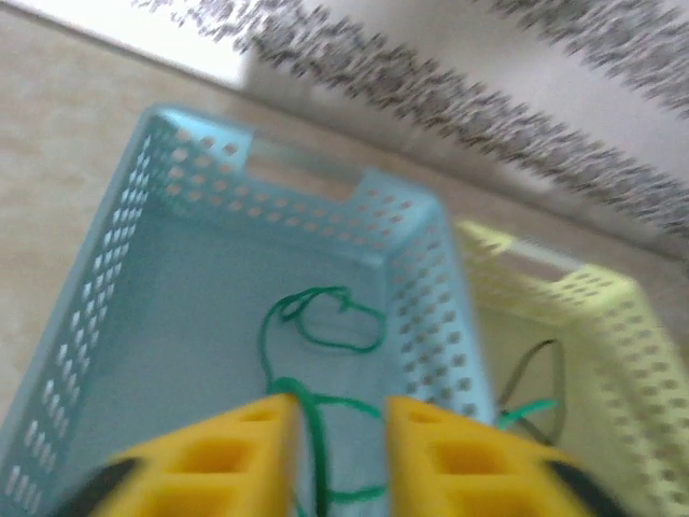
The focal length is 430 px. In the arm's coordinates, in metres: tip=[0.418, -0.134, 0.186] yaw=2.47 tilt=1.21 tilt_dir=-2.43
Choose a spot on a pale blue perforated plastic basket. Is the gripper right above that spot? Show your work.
Pale blue perforated plastic basket: at (425, 291)
Where the gripper would land: below the image
Gap right in the image ≈ 0.119 m
Gap up in the image ≈ 0.144 m
Image right, in the arm's axes = (cos(yaw), sin(yaw)) = (cos(2.47), sin(2.47)) = (-0.783, 0.622)
Image up, in the arm's axes = (-sin(yaw), cos(yaw)) = (-0.622, -0.783)
Move = gap right × image right + gap up × image up = 0.119 × (-0.783, 0.622) + 0.144 × (-0.622, -0.783) = (-0.183, -0.039) m
New position = tip + move = (0.418, -0.134) + (-0.183, -0.039) = (0.235, -0.173) m
Distance to move = √((-0.183)² + (-0.039)²) = 0.187 m
Lined up (within 0.02 m)? 0.187 ≥ 0.02, so no
